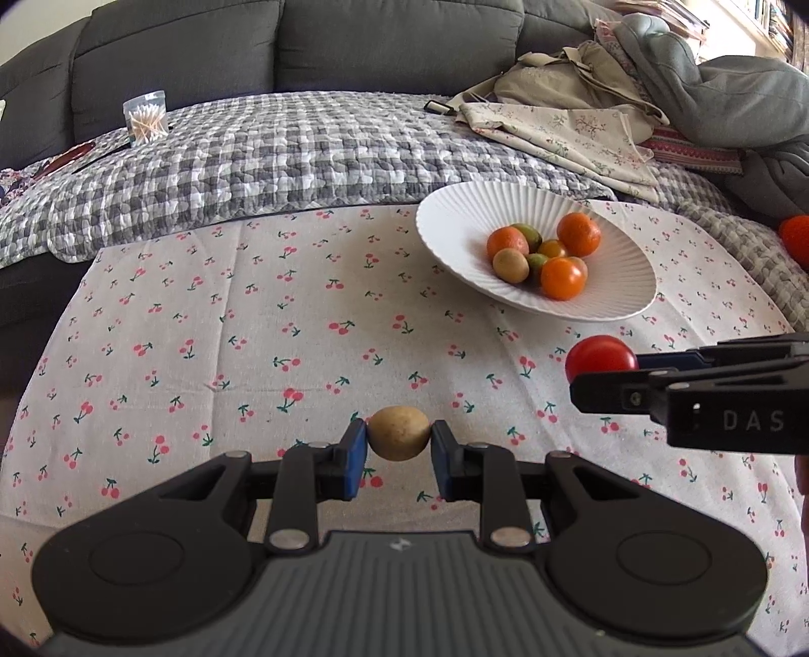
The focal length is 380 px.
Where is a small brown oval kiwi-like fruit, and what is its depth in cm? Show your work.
Location: (397, 429)
Edges: (398, 406), (398, 461)
Apparent size = 461 - 406 = 55 px
Actual size ≈ 2.2 cm
Depth = focal length · actual size / apparent size = 380 · 2.2 / 55 = 15.2 cm
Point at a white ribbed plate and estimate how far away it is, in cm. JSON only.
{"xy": [456, 220], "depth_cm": 32.2}
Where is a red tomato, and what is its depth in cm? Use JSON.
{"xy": [596, 352], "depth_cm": 16.7}
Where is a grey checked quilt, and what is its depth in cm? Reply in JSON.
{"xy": [251, 156], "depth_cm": 35.6}
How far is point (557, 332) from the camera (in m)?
0.268
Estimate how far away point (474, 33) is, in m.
0.651
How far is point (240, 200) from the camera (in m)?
0.346
